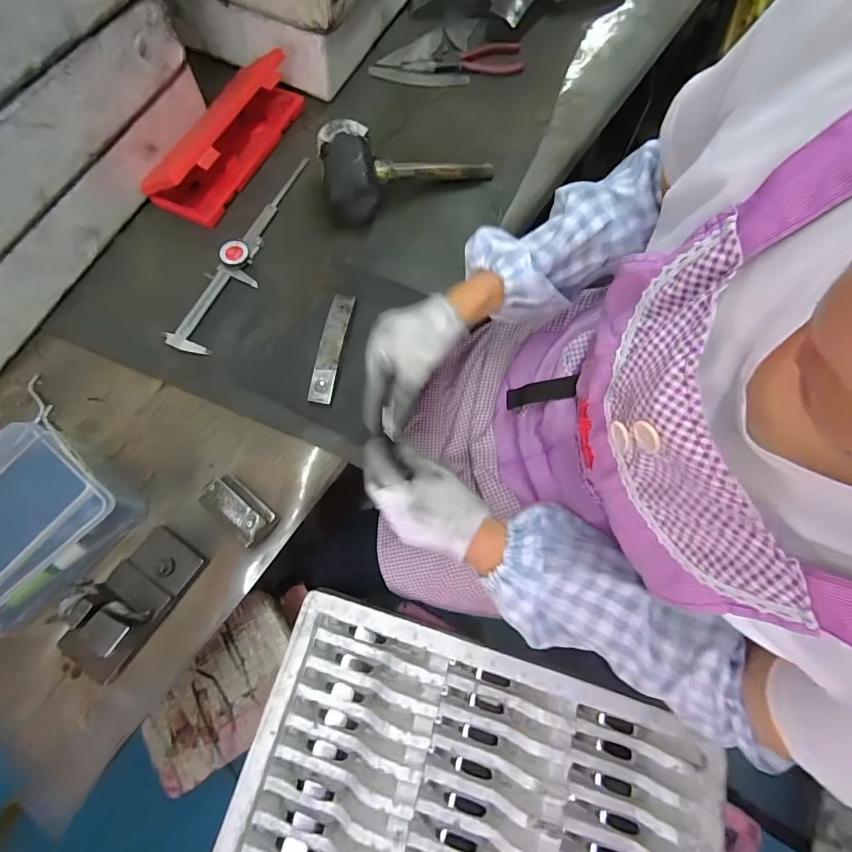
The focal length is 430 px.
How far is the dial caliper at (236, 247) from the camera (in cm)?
55.4
